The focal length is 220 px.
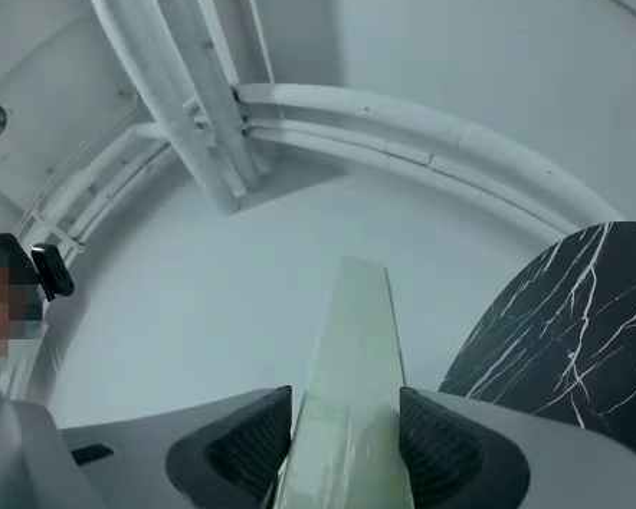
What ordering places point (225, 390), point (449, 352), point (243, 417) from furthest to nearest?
1. point (225, 390)
2. point (449, 352)
3. point (243, 417)

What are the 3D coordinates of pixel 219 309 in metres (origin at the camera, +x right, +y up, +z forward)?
(-0.432, -0.230, 0.893)

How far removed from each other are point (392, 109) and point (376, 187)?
0.540m

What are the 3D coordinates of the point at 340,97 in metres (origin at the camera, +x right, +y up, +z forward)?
(0.062, 0.526, 0.656)

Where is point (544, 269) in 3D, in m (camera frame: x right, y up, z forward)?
(0.484, -0.014, 0.325)

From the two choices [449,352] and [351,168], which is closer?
[449,352]

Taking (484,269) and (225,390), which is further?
(484,269)

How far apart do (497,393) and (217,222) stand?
1340mm

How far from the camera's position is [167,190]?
4.805 ft

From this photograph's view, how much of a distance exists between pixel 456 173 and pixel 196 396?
1261 millimetres

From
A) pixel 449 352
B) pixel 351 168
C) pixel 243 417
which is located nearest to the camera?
pixel 243 417

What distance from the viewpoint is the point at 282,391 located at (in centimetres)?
8.3

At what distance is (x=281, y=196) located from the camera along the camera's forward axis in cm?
118.4

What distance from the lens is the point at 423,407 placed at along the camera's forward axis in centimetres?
6.1

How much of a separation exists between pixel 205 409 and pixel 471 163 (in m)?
0.818

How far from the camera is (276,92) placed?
77.3cm

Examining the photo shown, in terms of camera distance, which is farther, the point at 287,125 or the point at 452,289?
the point at 287,125

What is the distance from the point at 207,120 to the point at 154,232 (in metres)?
0.790

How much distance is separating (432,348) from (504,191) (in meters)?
0.591

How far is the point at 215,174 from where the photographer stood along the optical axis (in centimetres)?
101.6

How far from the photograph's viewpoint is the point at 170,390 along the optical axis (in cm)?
73.9

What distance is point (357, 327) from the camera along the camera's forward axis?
5.09 inches

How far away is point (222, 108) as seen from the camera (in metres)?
0.857
